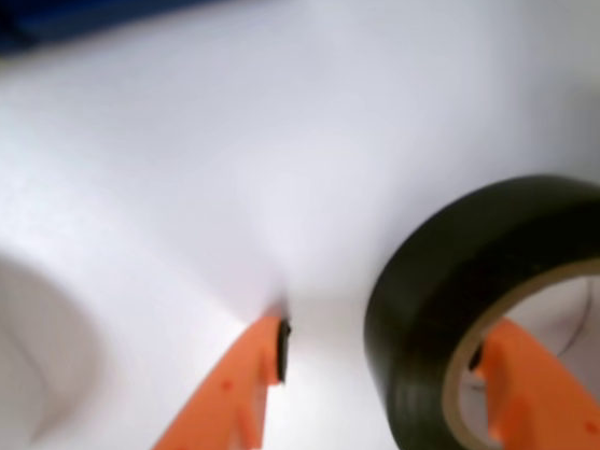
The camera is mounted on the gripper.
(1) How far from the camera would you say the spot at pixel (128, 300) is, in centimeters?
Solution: The camera is 6.3 centimeters from the spot at pixel (128, 300).
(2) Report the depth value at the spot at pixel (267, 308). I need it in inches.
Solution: 2.6 inches from the camera.
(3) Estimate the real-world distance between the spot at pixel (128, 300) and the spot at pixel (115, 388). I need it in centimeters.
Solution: Just about 2.0 centimeters.
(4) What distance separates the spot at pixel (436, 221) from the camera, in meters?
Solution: About 0.059 meters from the camera.
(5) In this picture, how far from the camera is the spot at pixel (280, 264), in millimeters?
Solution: Looks like 62 millimeters.
